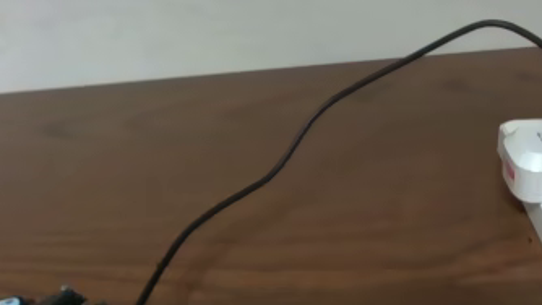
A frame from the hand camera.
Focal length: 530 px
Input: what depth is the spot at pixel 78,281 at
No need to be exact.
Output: About 37 centimeters.
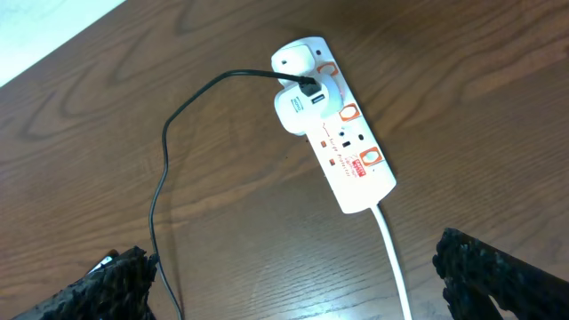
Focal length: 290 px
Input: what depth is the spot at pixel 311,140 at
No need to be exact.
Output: About 32 centimeters.
